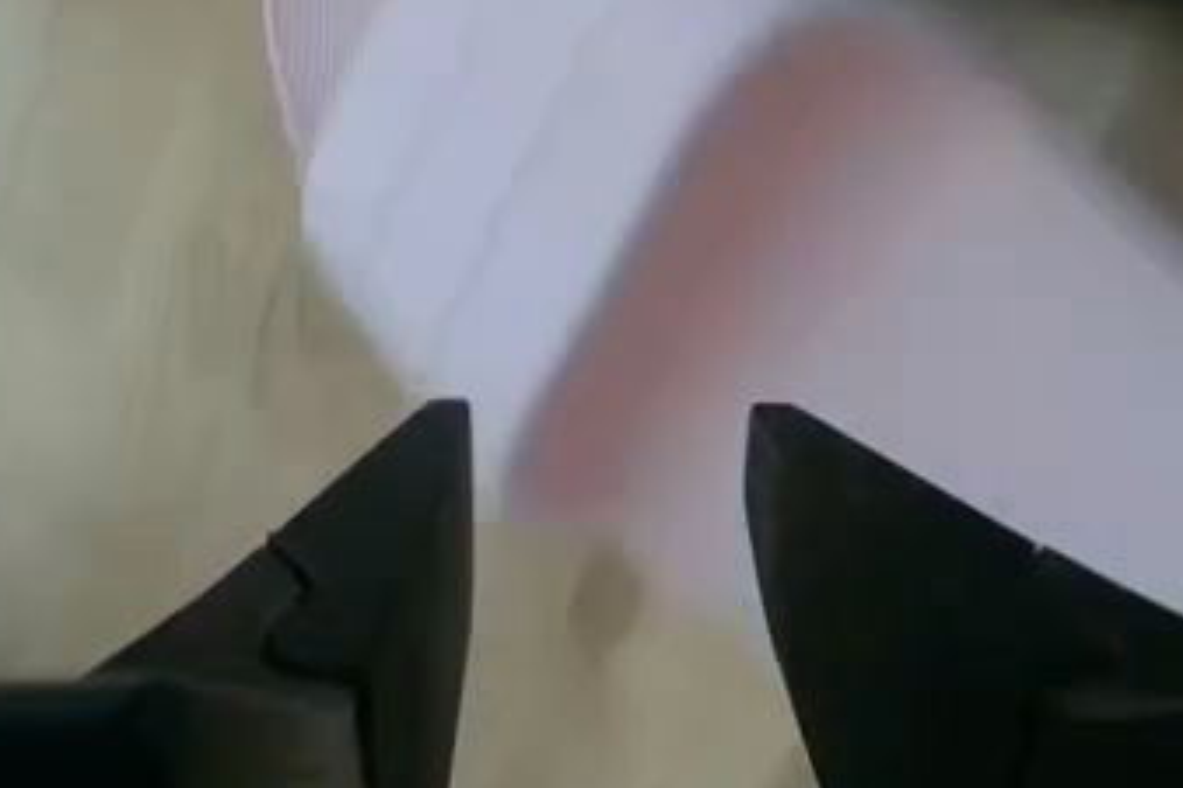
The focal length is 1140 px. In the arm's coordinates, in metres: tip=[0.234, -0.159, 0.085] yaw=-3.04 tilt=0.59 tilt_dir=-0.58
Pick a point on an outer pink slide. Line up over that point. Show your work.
Outer pink slide: pixel (873, 285)
Spot straight below the gripper: (827, 383)
Offset right in the image ≈ 0.008 m
Offset up in the image ≈ 0.015 m
Image right, in the arm's axes = (cos(yaw), sin(yaw)) = (cos(-3.04), sin(-3.04)) = (-0.995, -0.101)
Image up, in the arm's axes = (-sin(yaw), cos(yaw)) = (0.101, -0.995)
Move = offset right * image right + offset up * image up = 0.008 * (-0.995, -0.101) + 0.015 * (0.101, -0.995) = (-0.006, -0.016) m
Target = tip + move = (0.234, -0.159) + (-0.006, -0.016) = (0.228, -0.175) m
Distance to move = sqrt((-0.006)^2 + (-0.016)^2) = 0.017 m
Lined up to begin with (within 0.02 m)? 0.017 < 0.02, so yes
